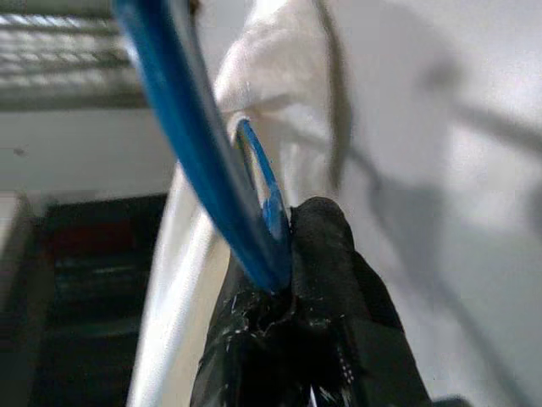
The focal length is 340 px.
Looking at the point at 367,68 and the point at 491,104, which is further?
the point at 367,68

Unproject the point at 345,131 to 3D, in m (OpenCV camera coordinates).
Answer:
(0.049, -0.045, 0.228)

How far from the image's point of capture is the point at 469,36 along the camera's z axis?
155 millimetres

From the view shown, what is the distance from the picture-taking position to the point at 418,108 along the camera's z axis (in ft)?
0.585

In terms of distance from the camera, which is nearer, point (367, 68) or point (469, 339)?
point (469, 339)

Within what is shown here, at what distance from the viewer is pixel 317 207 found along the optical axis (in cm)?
8.7

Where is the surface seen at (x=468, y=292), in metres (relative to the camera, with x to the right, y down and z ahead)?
(0.083, 0.039, 0.144)

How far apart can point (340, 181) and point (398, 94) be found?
0.065 metres

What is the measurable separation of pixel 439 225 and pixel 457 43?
0.282 ft

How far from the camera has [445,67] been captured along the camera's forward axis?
0.165m

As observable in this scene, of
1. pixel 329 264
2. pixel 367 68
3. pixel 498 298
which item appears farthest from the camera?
pixel 367 68

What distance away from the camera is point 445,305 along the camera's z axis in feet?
0.501

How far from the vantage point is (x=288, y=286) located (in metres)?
0.065

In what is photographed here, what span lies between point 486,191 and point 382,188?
0.061 meters

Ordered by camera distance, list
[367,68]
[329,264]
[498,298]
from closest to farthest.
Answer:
[329,264] < [498,298] < [367,68]

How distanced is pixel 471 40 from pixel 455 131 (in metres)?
0.041

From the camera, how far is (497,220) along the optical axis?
13.6cm

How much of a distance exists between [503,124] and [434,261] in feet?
0.215

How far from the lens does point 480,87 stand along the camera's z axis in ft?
0.486

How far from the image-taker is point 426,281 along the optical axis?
16.3 cm

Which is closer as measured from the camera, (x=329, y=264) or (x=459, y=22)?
(x=329, y=264)

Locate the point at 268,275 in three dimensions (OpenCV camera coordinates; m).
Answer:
(0.000, 0.014, 0.063)
